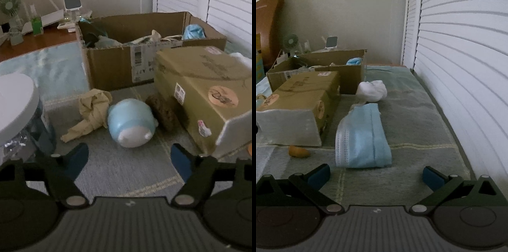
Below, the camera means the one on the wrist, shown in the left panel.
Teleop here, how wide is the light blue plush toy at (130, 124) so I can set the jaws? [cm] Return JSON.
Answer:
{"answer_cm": 4.4}
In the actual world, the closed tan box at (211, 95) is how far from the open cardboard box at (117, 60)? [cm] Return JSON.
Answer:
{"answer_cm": 12.5}
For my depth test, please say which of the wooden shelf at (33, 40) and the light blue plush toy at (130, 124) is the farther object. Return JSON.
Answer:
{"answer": "wooden shelf"}
